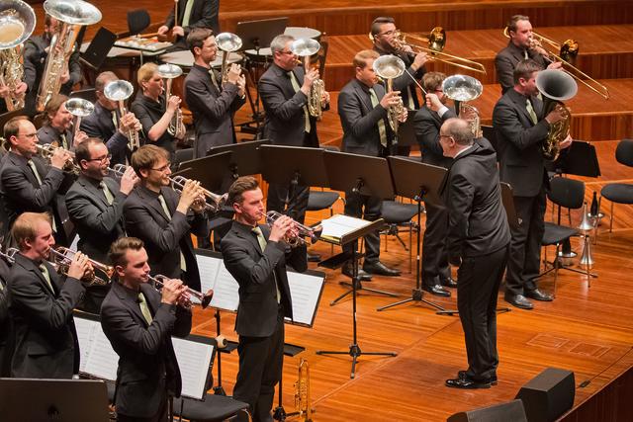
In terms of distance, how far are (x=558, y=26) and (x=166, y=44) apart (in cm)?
666

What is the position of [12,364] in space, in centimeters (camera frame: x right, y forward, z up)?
(-136, 1052, -68)

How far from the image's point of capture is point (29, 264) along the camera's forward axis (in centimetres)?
1036

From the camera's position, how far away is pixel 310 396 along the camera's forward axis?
1244cm

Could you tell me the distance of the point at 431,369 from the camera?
13523 millimetres

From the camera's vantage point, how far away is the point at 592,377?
13211mm

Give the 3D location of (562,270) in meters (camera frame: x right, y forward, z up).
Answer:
(1.76, 16.86, -0.42)

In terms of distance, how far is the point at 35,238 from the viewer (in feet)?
34.1

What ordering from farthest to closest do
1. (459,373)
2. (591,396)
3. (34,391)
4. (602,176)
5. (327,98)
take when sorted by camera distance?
1. (602,176)
2. (327,98)
3. (459,373)
4. (591,396)
5. (34,391)

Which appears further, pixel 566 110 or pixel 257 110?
pixel 257 110

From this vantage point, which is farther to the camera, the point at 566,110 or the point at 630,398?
the point at 566,110

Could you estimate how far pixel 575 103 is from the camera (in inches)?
863

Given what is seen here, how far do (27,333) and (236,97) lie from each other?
589 cm

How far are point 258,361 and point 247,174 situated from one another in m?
4.32

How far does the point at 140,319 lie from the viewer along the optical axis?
1002cm

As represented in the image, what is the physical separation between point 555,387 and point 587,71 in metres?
12.8

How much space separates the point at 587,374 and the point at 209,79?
3.94 metres

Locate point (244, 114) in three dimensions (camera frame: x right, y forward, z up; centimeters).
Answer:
(-66, 2170, 89)

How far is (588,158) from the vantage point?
53.6 ft

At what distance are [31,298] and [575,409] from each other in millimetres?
2533

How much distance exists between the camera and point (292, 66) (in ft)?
53.0

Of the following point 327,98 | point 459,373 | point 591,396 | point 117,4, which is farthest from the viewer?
point 117,4
